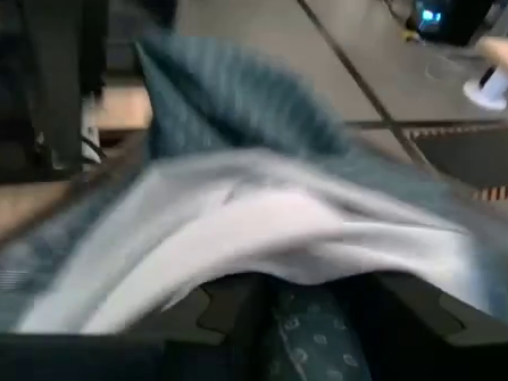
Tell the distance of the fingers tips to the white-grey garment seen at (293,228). I estimate 2 cm.
